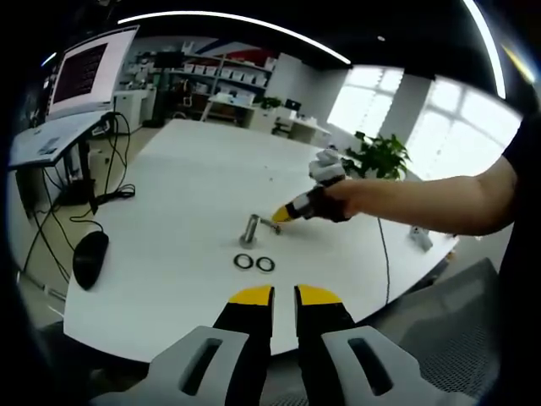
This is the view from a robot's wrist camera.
<question>Which one is closer to the lens, pixel column 151, row 110 or pixel column 333, row 152, in this image?</question>
<answer>It's pixel column 333, row 152.</answer>
<question>Please identify which of pixel column 303, row 80 and pixel column 307, row 194 is nearest the camera.</question>
<answer>Pixel column 307, row 194 sits closer.</answer>
<question>Need depth of pixel column 237, row 180 from the camera. Answer in m.</question>
<answer>That's 0.53 metres.</answer>
